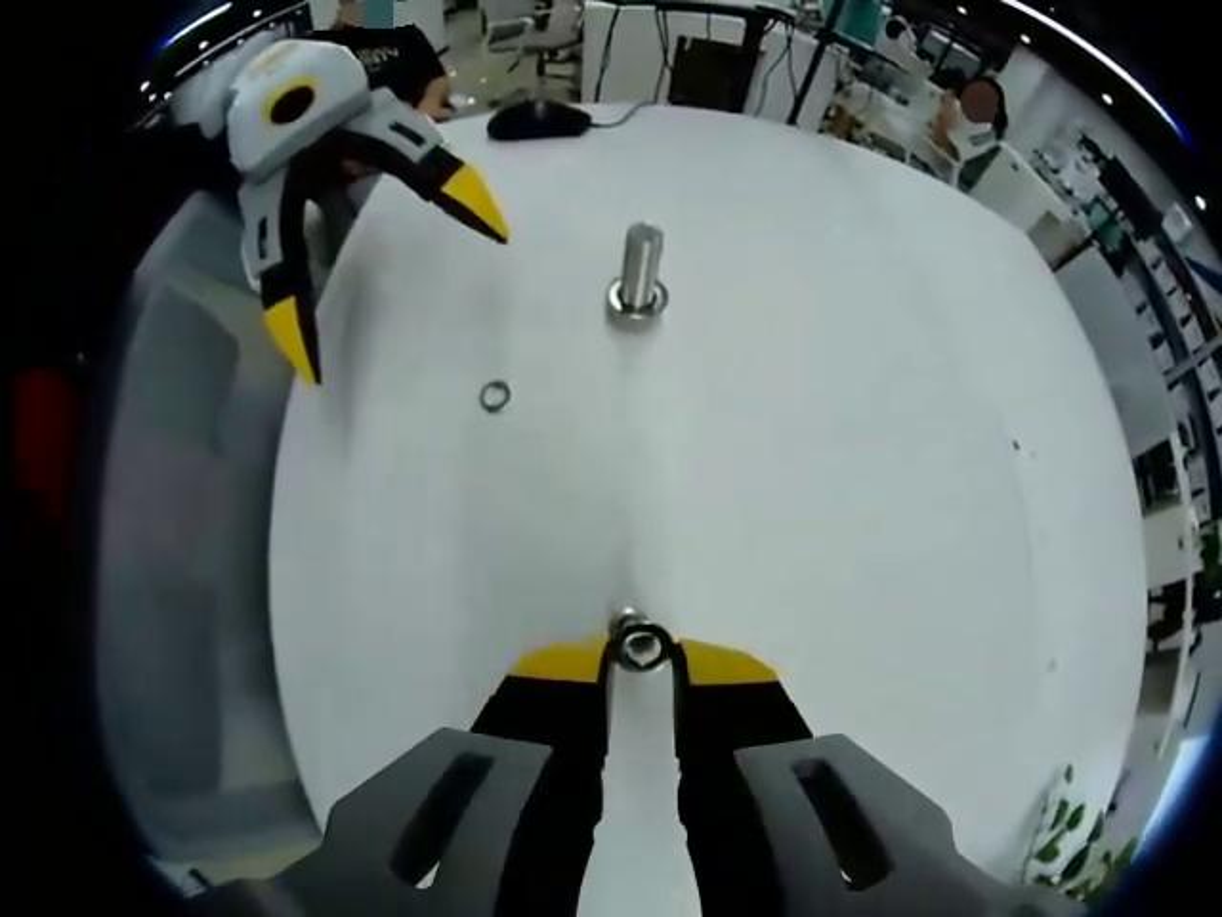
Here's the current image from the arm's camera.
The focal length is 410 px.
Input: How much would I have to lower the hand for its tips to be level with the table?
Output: 5.9 centimetres
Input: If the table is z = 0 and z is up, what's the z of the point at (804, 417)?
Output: 0.0 centimetres
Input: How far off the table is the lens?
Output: 19.7 centimetres
